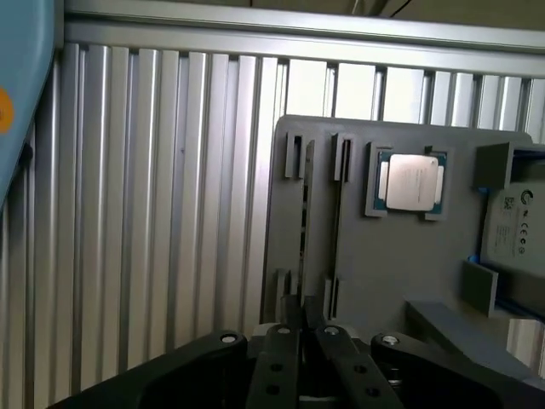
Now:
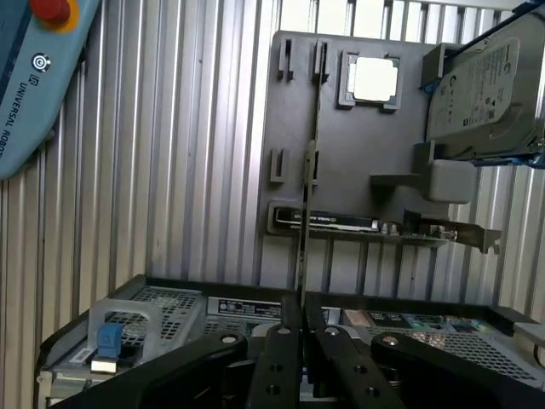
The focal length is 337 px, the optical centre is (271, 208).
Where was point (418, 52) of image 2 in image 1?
[471, 142]
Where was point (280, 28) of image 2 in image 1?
[286, 111]
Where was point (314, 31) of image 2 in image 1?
[331, 114]
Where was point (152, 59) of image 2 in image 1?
[120, 151]
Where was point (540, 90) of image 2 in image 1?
out of view
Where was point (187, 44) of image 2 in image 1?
[165, 132]
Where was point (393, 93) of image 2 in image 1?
[438, 199]
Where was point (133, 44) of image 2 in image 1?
[94, 133]
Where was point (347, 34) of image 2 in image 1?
[375, 114]
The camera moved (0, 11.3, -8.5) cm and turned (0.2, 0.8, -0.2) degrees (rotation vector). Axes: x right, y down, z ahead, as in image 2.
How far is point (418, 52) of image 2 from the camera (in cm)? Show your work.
In image 1: (471, 142)
Lens distortion: small
Corrected for the turn = (471, 142) rotated by (-0.2, -0.8, 0.2) degrees = (465, 144)
Shift in y = 144 − 52 = 92 px
Pixels from centre = 144 − 208 = -64 px
Depth = (focal length × move down − pixels from centre × move ahead) / shift = (337 × 11.3 − (-64) × (-8.5)) / 92 = (3808.1 − 544) / 92 = 3264.1 / 92 = 35.5 cm
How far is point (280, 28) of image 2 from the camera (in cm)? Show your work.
In image 1: (286, 111)
Lens distortion: small
Corrected for the turn = (286, 111) rotated by (-0.2, -0.8, 0.2) degrees = (282, 112)
Shift in y = 112 − 28 = 84 px
Pixels from centre = 112 − 208 = -96 px
Depth = (focal length × move down − pixels from centre × move ahead) / shift = (337 × 11.3 − (-96) × (-8.5)) / 84 = (3808.1 − 816) / 84 = 2992.1 / 84 = 35.6 cm
